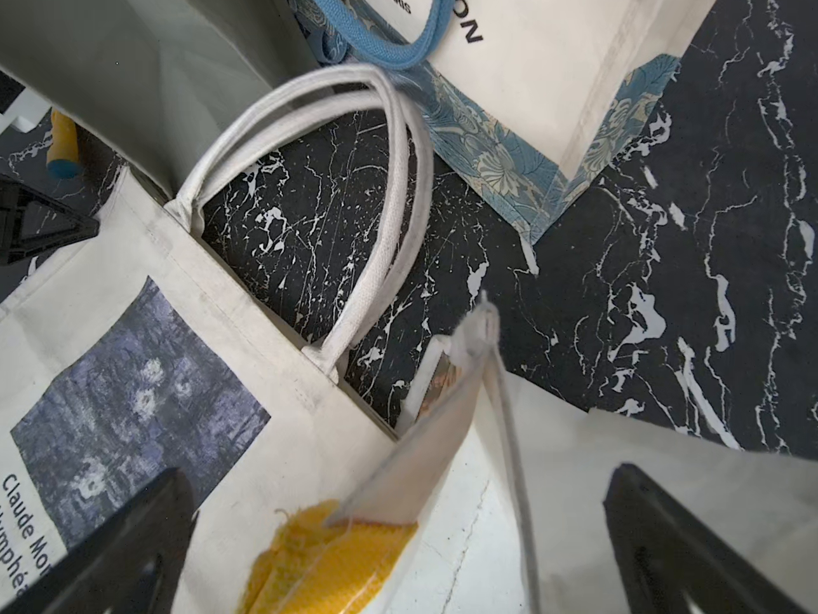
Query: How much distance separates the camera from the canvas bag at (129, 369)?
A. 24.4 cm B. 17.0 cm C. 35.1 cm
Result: C. 35.1 cm
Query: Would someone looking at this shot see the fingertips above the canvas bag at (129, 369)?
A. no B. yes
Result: A. no
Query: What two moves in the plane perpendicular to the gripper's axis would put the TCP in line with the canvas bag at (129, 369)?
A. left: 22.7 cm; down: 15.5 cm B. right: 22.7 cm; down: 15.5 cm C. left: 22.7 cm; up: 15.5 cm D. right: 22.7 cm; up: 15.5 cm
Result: A. left: 22.7 cm; down: 15.5 cm
